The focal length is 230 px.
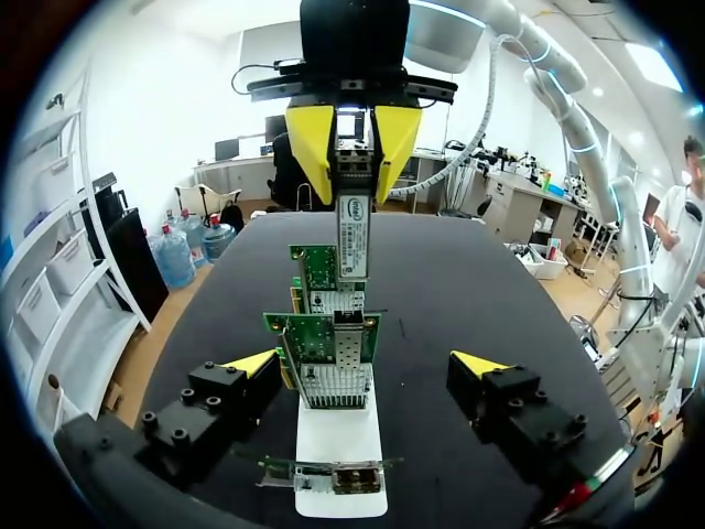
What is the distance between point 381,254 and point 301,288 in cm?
28.3

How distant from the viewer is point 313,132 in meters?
0.114

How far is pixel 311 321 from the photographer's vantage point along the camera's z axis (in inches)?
4.91

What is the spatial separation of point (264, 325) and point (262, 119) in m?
3.067

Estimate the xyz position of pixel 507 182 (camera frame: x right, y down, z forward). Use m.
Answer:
(1.182, -0.716, 1.544)

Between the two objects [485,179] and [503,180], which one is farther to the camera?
[485,179]

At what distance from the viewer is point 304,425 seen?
0.611 ft

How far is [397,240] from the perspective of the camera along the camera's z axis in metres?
0.515

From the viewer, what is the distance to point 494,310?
34.2 centimetres

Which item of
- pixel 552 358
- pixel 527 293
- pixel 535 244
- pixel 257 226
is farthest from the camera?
pixel 535 244

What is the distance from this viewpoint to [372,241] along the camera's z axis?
50.6 cm

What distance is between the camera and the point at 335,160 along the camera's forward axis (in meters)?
0.111

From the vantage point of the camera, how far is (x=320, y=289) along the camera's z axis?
20.6 cm

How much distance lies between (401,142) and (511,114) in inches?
136.33

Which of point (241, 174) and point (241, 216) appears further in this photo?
point (241, 174)

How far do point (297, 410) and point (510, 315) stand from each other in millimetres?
350

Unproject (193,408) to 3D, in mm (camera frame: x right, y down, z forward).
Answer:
(-57, 46, 51)

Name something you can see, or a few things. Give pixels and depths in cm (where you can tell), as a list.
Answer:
- module (353, 234)
- white holder (340, 442): 17.6 cm
